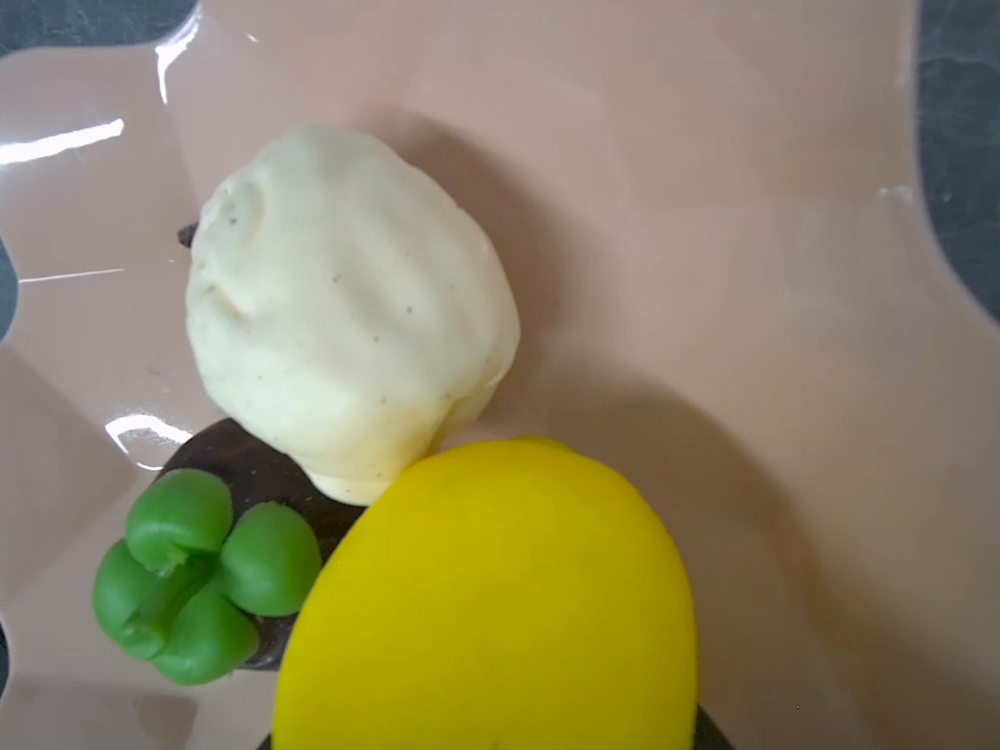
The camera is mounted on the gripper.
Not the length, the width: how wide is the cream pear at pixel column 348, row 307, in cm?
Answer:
6.0 cm
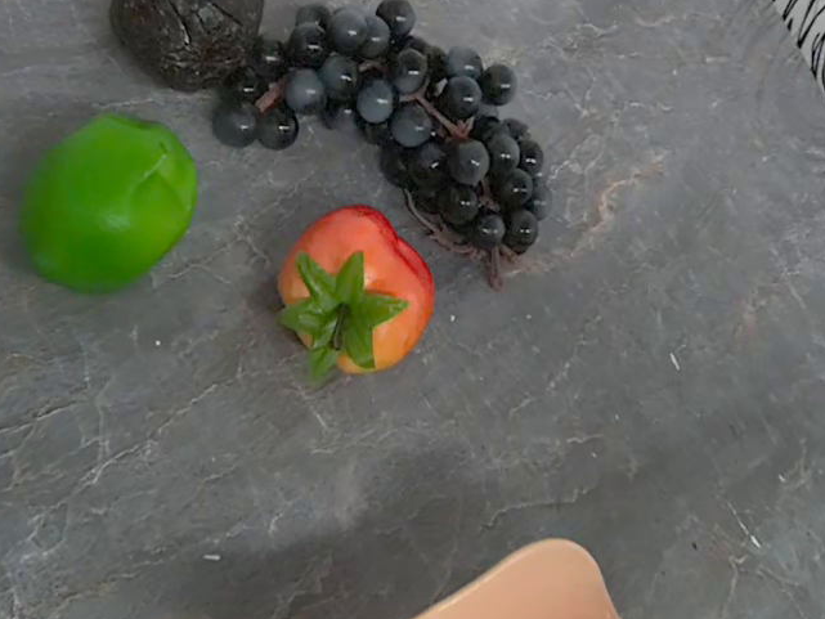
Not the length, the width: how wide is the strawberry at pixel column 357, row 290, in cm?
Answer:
5.3 cm
